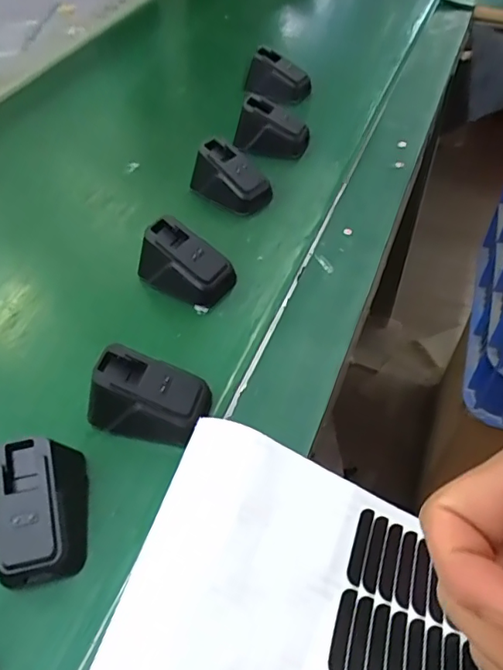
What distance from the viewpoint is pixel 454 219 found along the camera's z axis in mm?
1431

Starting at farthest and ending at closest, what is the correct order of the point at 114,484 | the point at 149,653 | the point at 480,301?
the point at 480,301
the point at 114,484
the point at 149,653

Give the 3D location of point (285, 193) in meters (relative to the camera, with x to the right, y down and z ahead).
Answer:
(0.030, -0.126, 0.466)

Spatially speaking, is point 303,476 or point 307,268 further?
point 307,268

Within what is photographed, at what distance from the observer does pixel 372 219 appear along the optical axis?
16.85 inches

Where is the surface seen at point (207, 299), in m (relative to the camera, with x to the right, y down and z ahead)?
(-0.032, -0.026, 0.374)

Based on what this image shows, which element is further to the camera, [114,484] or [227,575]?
[114,484]

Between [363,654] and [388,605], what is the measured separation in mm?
26

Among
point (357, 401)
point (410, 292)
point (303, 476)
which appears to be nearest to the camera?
point (303, 476)

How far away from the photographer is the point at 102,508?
28.5 centimetres

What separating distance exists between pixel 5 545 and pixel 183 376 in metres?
0.124

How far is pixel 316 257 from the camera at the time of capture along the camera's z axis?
406 mm

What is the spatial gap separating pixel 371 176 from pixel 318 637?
37.3 centimetres

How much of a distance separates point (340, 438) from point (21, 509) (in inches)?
32.43

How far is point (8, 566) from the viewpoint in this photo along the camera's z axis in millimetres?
248

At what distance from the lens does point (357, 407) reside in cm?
104.4

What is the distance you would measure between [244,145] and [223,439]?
0.341m

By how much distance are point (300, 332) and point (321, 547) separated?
5.94 inches

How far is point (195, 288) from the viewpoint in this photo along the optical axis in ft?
1.218

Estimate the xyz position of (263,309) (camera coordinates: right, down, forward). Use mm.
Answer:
(9, -18, 375)

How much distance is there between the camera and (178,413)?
29.7cm

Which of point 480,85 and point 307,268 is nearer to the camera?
point 307,268

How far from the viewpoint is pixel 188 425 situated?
29.9 cm
